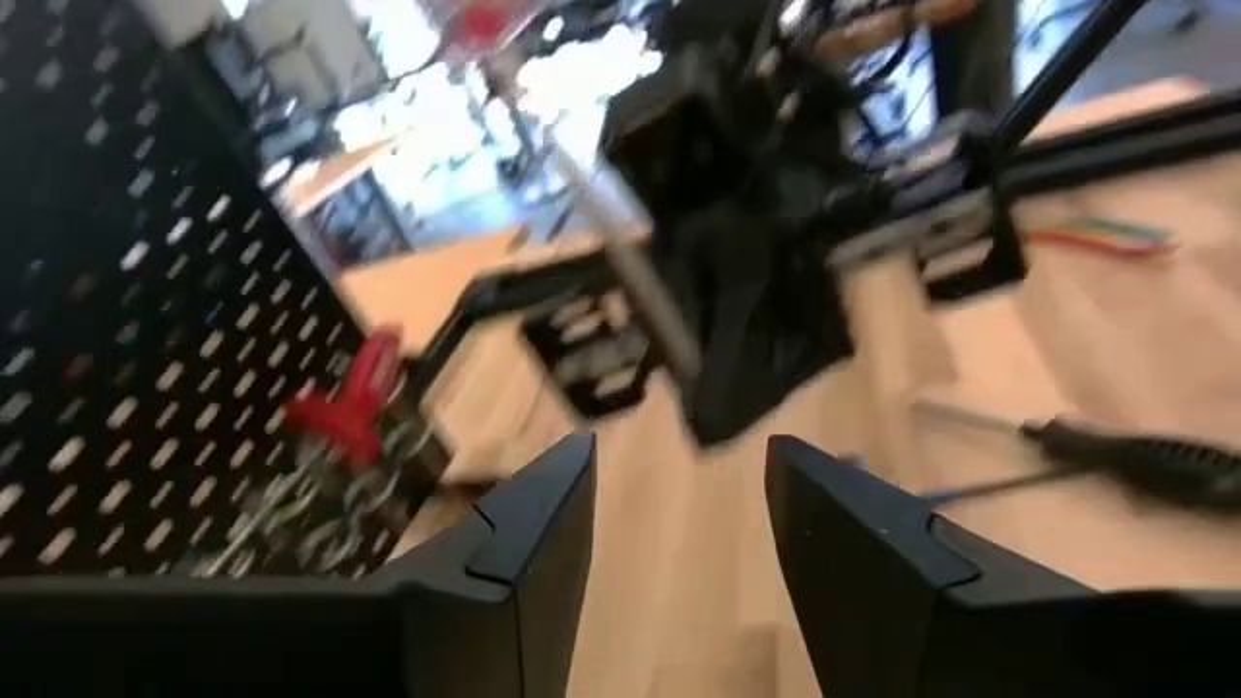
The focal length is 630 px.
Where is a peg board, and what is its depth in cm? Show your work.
Pixel: (175, 318)
Endpoints: (180, 74), (180, 559)
Span in the image = 559 - 74 = 485 px
Physical span ≈ 24.2 cm
Depth = focal length · physical span / span in the image = 630 · 24.2 / 485 = 31.4 cm
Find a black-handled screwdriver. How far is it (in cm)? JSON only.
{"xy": [1183, 472], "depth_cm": 26.3}
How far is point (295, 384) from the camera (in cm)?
34.9
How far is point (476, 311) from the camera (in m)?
0.704
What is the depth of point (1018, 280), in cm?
20.9
